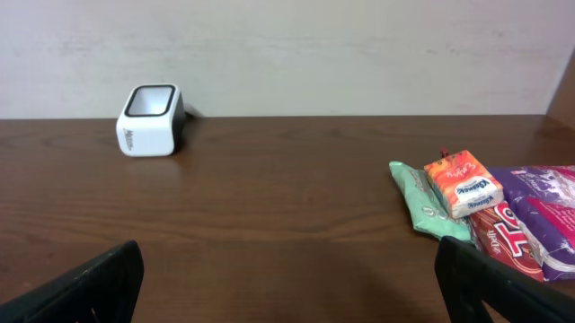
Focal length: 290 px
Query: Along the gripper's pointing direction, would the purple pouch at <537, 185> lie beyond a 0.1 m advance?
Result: Yes
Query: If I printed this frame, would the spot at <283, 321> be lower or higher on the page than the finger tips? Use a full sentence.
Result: In the frame, the spot at <283, 321> appears lower than the finger tips.
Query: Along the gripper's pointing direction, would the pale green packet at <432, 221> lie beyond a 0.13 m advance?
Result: Yes
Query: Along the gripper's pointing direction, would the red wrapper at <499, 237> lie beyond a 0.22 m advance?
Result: No
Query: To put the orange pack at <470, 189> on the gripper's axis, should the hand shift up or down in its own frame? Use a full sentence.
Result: For pointing at the orange pack at <470, 189>, the required vertical shift in the end effector's frame is down.
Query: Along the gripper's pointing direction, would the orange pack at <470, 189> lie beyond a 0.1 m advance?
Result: Yes
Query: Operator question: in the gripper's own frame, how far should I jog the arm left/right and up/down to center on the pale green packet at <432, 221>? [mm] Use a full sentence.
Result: To center the pale green packet at <432, 221> on the tool axis, the gripper moves 157 mm right and 117 mm down.
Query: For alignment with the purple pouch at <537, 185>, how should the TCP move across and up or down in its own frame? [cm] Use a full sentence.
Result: Aligning the claw with the purple pouch at <537, 185> in gripper coordinates takes 27.4 cm right and 8.4 cm down.
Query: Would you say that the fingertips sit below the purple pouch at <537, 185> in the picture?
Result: Yes.
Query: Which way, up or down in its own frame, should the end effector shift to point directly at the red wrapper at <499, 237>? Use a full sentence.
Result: In the gripper's frame, the vertical direction toward the red wrapper at <499, 237> is down.
